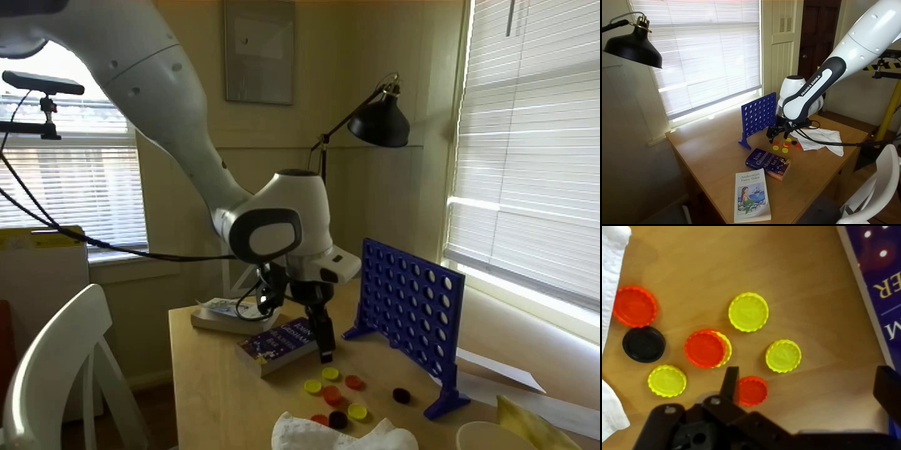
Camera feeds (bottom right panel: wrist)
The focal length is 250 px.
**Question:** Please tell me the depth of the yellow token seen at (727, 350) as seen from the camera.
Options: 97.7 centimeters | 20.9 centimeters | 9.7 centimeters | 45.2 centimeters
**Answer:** 20.9 centimeters

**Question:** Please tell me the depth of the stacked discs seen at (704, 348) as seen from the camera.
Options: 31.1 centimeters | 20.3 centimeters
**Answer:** 20.3 centimeters

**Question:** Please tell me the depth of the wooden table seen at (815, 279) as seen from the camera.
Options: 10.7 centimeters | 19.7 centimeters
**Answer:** 19.7 centimeters

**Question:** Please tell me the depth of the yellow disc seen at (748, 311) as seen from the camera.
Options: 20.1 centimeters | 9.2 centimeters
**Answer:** 20.1 centimeters

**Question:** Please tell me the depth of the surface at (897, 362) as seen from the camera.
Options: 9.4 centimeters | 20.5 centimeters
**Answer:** 20.5 centimeters

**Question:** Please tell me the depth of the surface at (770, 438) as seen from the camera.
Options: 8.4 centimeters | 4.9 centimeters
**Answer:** 8.4 centimeters

